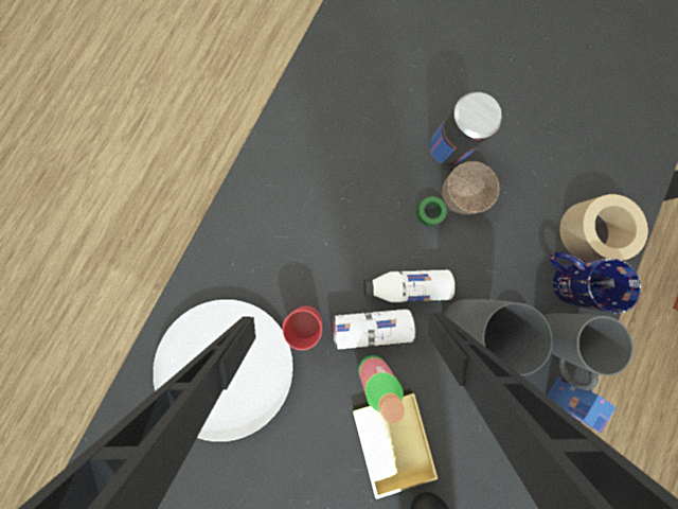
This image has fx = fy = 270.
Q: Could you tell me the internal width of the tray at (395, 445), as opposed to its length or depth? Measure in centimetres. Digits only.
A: 10.1
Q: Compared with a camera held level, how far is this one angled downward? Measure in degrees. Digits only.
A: 85
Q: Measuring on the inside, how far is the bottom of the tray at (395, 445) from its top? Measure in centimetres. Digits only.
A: 1.8
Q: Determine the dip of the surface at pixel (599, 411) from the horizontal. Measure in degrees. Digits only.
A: 0
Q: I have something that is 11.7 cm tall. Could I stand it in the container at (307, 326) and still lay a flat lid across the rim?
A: no
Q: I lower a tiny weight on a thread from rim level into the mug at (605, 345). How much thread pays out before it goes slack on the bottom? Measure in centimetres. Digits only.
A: 9.3
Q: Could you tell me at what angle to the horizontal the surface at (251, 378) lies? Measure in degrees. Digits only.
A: 0
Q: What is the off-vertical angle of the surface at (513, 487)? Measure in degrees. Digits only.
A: 90
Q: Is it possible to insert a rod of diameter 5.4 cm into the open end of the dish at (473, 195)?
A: yes
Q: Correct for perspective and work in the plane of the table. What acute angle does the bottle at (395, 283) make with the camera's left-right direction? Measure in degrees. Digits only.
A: 2
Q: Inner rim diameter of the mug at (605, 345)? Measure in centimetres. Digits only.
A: 8.2
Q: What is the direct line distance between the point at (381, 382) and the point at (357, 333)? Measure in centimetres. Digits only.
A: 8.4
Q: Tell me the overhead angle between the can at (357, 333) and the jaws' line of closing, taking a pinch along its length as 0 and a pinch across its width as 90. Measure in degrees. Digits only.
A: 4
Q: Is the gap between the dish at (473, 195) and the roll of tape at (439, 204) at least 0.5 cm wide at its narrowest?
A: yes
